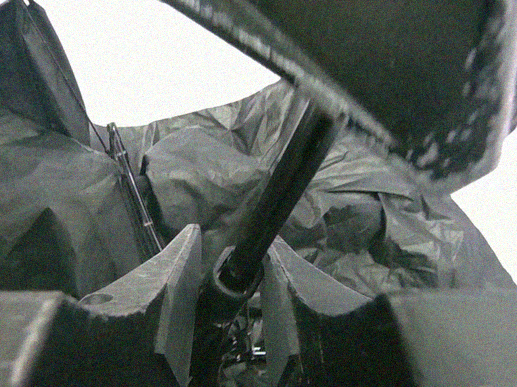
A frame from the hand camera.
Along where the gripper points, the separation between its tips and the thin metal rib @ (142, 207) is 79 millimeters.
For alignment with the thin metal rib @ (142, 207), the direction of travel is left.
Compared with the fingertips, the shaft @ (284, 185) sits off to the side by 15 millimeters right.
